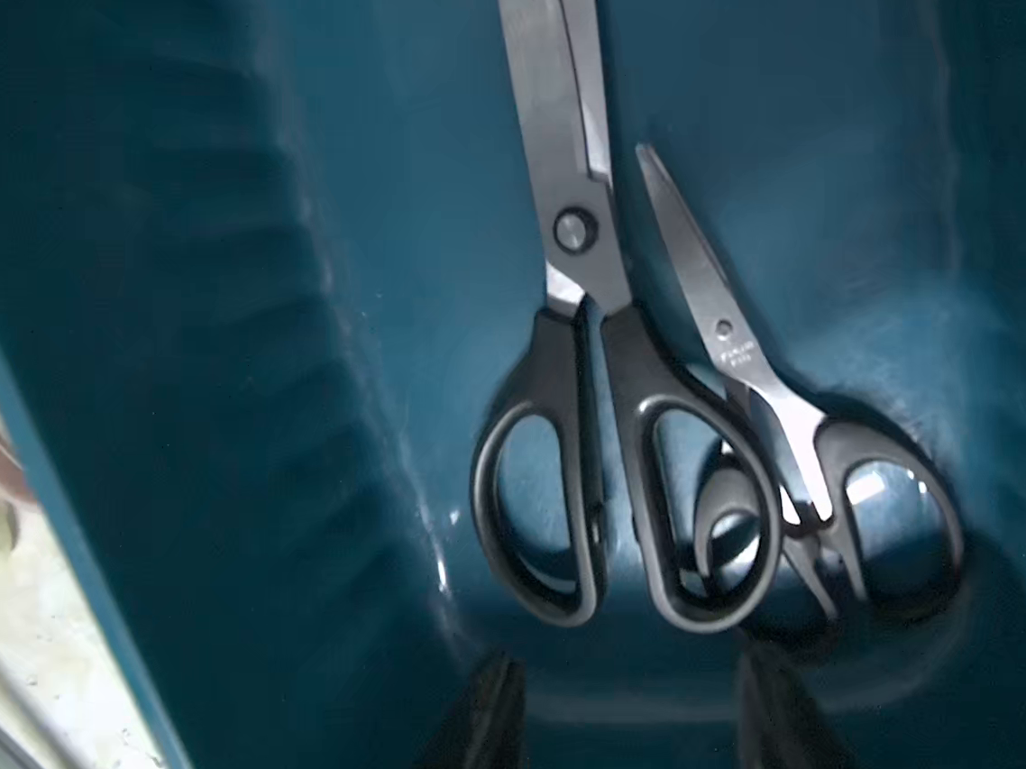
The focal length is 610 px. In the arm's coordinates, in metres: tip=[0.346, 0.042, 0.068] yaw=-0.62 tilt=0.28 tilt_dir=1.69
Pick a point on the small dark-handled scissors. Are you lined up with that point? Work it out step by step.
Small dark-handled scissors: at (829, 444)
Going straight down, the gripper lands at: (638, 522)
Error right in the picture ≈ 0.040 m
Error up in the picture ≈ 0.019 m
Picture right, in the arm's axes = (cos(yaw), sin(yaw)) = (cos(-0.62), sin(-0.62)) = (0.814, -0.581)
Picture up, in the arm's axes = (-sin(yaw), cos(yaw)) = (0.581, 0.814)
Move = error right · picture right + error up · picture up = 0.040 · (0.814, -0.581) + 0.019 · (0.581, 0.814) = (0.044, -0.008) m
Target = tip + move = (0.346, 0.042) + (0.044, -0.008) = (0.390, 0.034) m
Length of the move = √(0.044² + (-0.008)²) = 0.045 m
Lined up (within 0.02 m)? 0.045 ≥ 0.02, so no
